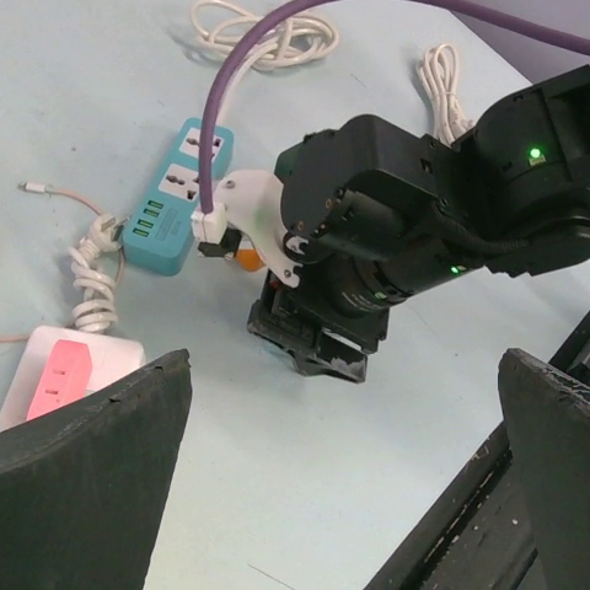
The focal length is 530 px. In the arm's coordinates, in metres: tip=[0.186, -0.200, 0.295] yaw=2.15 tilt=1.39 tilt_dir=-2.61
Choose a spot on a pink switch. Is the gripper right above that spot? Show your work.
Pink switch: at (59, 375)
Going straight down, the gripper lands at: (240, 507)
Offset right in the image ≈ -0.123 m
Offset up in the image ≈ 0.057 m
Image right, in the arm's axes = (cos(yaw), sin(yaw)) = (cos(2.15), sin(2.15)) = (-0.547, 0.837)
Image up, in the arm's axes = (-sin(yaw), cos(yaw)) = (-0.837, -0.547)
Move = offset right × image right + offset up × image up = -0.123 × (-0.547, 0.837) + 0.057 × (-0.837, -0.547) = (0.020, -0.134) m
Goal = tip + move = (0.186, -0.200) + (0.020, -0.134) = (0.206, -0.334) m
Length of the move = √(0.020² + (-0.134)²) = 0.135 m
Lined up (within 0.02 m)? 0.135 ≥ 0.02, so no
